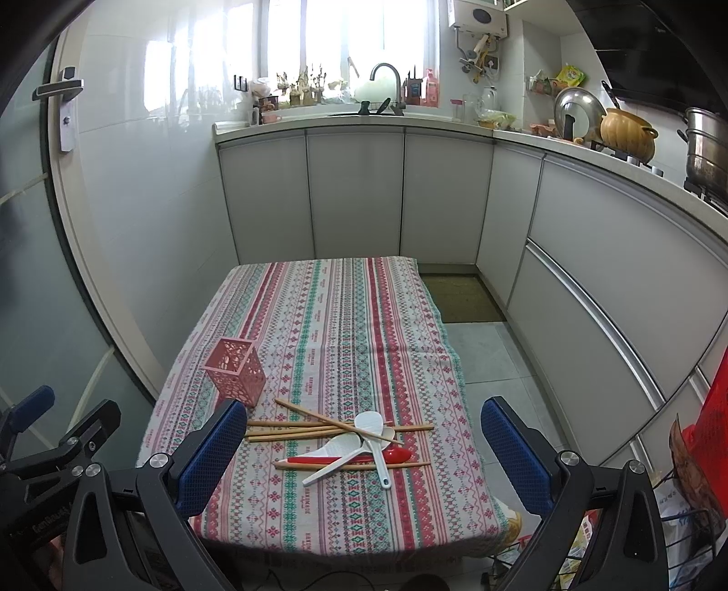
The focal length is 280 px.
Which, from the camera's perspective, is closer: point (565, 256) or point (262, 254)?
point (565, 256)

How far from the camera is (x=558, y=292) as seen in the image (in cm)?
71.9

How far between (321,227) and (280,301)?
25.05 inches

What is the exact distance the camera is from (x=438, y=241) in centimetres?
129.4

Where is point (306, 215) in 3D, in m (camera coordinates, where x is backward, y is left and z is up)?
(-1.192, 0.267, 0.472)

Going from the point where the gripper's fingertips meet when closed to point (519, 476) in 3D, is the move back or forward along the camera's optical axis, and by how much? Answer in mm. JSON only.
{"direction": "back", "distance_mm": 54}

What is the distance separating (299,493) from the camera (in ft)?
1.144

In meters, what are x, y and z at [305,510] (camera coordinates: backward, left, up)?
(-0.328, 0.086, -0.274)

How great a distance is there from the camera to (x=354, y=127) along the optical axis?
948 mm

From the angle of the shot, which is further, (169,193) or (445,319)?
(445,319)

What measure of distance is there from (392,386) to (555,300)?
62.1cm

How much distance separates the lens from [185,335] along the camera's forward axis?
2.774 feet

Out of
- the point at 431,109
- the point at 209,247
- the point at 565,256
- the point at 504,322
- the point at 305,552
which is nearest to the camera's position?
the point at 305,552

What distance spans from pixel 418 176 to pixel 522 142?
48.2 centimetres

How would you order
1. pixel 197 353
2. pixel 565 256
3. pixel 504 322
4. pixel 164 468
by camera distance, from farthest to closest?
pixel 504 322
pixel 565 256
pixel 197 353
pixel 164 468

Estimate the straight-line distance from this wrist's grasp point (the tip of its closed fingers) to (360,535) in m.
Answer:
0.313

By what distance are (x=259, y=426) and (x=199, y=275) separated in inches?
30.36

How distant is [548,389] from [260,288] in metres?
0.968

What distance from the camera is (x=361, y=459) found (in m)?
0.394

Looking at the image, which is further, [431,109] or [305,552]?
[431,109]

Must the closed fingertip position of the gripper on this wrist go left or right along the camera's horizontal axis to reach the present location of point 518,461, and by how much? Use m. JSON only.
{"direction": "right", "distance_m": 0.052}

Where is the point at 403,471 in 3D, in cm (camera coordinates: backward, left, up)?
(-38.2, -5.7, -23.2)

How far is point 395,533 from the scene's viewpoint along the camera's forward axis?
304 millimetres

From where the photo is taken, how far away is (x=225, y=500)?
1.051ft

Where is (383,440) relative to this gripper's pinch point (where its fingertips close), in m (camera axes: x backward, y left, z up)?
(-0.285, -0.027, -0.155)

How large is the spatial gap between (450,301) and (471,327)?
7.68 inches

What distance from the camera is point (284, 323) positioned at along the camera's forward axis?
65.1cm
